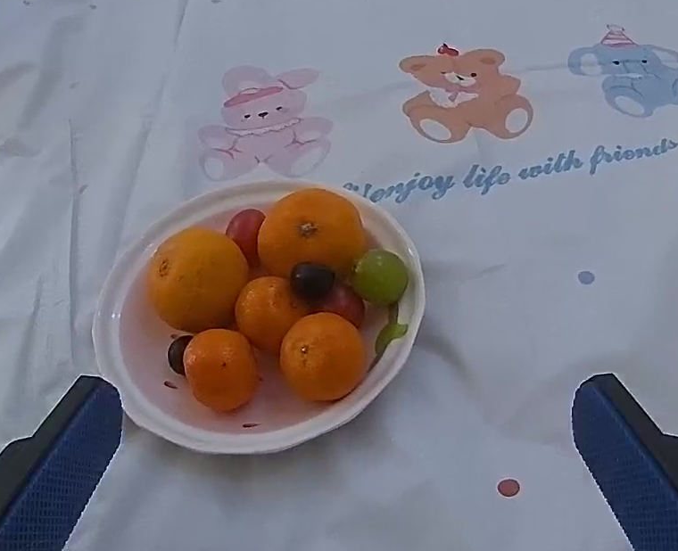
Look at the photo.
The depth at the spot at pixel (617,468) is 3.6 inches.
The depth at the spot at pixel (358,442) is 10.5 inches.
The depth at the spot at pixel (594,453) is 4.0 inches.
The depth at the spot at pixel (152,471) is 10.4 inches.
